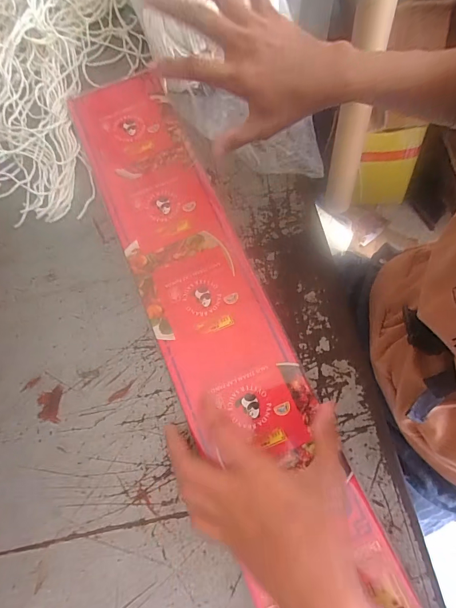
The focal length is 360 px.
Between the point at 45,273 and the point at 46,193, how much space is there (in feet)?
0.29

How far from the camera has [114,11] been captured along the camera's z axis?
0.48 meters

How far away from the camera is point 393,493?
0.876 ft

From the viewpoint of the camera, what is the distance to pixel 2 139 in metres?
0.41

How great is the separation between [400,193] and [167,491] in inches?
48.88

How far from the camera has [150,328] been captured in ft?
1.07

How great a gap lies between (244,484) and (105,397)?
150mm

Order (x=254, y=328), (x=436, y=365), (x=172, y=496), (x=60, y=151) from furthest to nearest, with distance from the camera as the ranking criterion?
(x=60, y=151), (x=436, y=365), (x=254, y=328), (x=172, y=496)

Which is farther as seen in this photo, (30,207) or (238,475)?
(30,207)

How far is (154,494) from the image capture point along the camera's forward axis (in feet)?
0.91

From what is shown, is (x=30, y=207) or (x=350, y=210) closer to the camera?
(x=30, y=207)

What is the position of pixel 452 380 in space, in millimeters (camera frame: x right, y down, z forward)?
(218, 76, 339)

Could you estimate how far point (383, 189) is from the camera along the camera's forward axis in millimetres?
1192

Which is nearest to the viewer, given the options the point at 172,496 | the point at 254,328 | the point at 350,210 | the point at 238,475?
the point at 238,475

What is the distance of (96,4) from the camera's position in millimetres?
473

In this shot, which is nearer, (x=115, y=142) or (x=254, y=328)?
(x=254, y=328)

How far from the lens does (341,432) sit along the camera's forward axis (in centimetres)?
28.6

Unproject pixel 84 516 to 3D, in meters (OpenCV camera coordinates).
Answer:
(-0.115, 0.171, 0.273)

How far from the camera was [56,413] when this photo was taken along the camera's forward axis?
306 millimetres

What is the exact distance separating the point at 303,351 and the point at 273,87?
222 millimetres

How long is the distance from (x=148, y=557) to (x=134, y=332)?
18.2 centimetres

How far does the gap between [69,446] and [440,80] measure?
0.46 m

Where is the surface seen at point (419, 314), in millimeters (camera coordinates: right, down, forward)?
(188, 12, 349)
